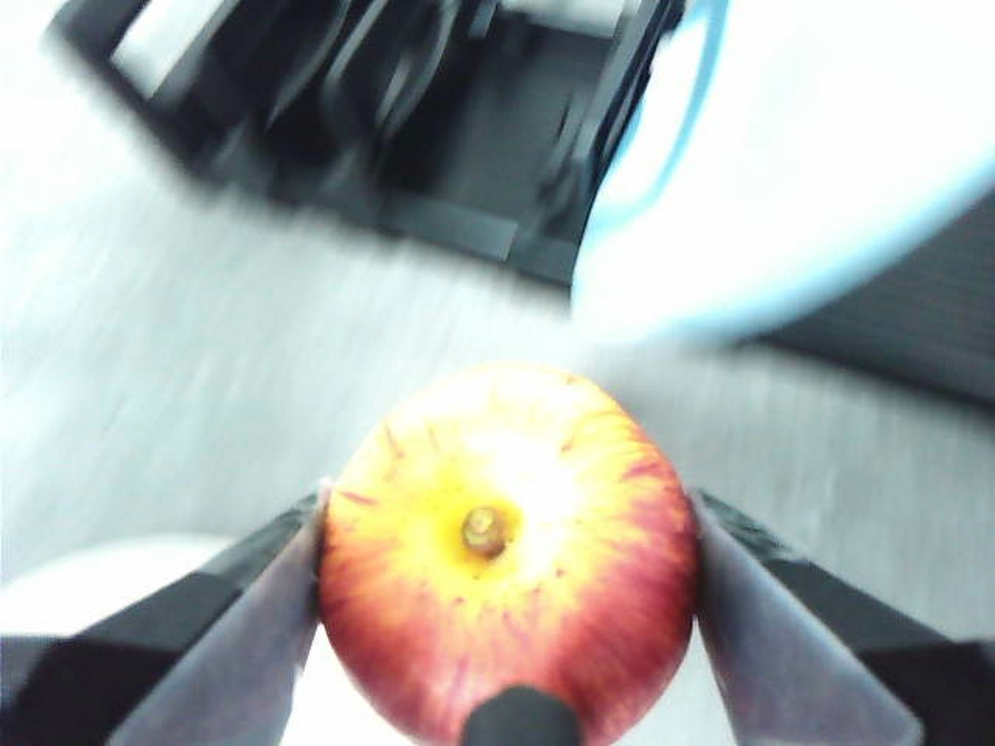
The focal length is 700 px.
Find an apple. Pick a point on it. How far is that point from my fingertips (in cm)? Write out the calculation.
Where the fingertips would meet: at (509, 505), depth ≈ 13.4 cm
Apple: at (513, 529), depth ≈ 10.5 cm
Forward = object depth − fingertip depth = 10.5 − 13.4 = -2.9 cm
Right of the fingertips ≈ 0.1 cm
Down from the fingertips ≈ -0.2 cm
Straight-line distance = √(forward² + right² + down²) = √((-2.9)² + 0.1² + (-0.2)²) = 2.9 cm
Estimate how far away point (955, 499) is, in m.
0.198
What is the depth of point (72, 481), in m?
0.237
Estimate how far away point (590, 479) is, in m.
0.108
